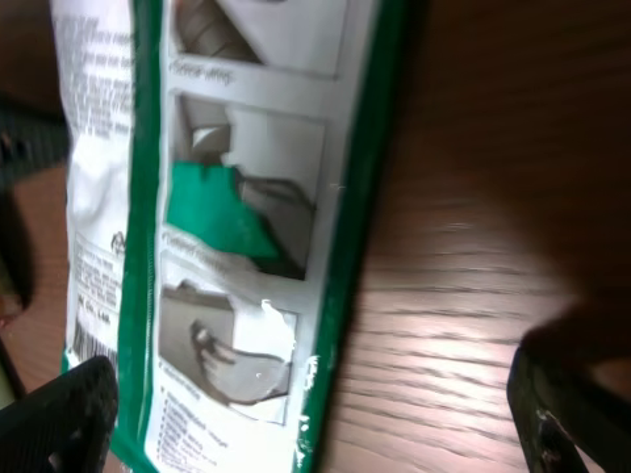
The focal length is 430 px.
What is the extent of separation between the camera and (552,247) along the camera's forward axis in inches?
3.44

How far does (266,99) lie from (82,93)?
8.4 cm

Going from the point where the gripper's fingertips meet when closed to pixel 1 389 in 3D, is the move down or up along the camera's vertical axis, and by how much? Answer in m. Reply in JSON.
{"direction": "down", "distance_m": 0.060}

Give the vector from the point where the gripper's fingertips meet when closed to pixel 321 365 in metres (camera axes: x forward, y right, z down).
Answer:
(0.023, 0.004, 0.001)

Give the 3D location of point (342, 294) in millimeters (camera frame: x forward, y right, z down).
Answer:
(111, 7, 15)

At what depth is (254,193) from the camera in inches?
4.30

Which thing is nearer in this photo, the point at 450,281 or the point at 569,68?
the point at 569,68

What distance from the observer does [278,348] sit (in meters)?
0.119

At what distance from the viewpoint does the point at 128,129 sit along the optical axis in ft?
0.432

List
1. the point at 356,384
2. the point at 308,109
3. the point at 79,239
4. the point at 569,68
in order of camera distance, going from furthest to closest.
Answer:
1. the point at 79,239
2. the point at 356,384
3. the point at 308,109
4. the point at 569,68

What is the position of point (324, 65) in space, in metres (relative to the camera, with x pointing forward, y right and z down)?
(0.096, 0.002, -0.039)

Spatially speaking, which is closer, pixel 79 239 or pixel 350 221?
pixel 350 221

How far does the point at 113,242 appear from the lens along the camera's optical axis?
146 millimetres

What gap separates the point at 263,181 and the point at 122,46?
67mm

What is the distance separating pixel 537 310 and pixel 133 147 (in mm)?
119

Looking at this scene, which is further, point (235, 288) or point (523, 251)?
point (235, 288)

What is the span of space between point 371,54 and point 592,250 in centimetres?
6.0

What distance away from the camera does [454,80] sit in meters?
0.090

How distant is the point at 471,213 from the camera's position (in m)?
0.094

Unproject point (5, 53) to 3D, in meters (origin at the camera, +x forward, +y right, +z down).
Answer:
(0.185, -0.138, -0.082)

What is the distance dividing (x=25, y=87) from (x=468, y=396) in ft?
0.687

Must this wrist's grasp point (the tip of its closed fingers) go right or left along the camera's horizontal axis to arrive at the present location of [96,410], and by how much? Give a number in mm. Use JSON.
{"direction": "left", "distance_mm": 42}

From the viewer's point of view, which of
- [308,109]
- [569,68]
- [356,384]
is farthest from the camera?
[356,384]

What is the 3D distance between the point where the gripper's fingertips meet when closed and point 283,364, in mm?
26

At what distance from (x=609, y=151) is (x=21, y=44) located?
0.702 ft

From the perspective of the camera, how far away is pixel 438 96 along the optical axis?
0.093m

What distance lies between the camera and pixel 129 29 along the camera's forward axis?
0.125m
